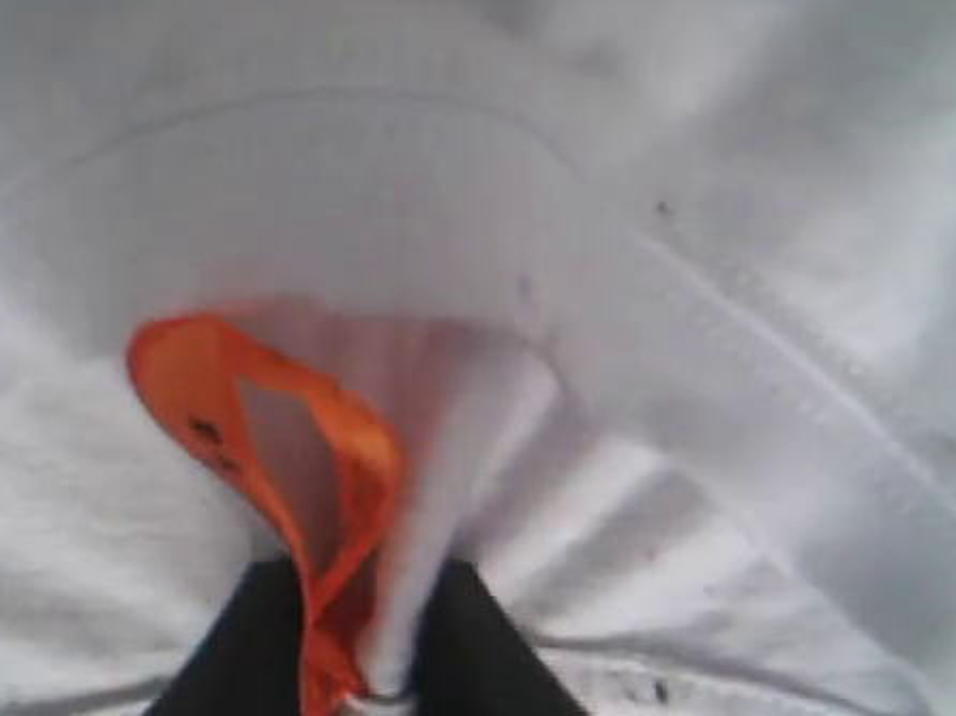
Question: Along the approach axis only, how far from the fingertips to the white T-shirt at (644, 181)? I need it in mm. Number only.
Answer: 8

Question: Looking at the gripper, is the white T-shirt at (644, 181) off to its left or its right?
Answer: right

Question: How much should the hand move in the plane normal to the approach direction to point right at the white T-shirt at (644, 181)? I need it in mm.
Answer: 31 to the right / 50 up

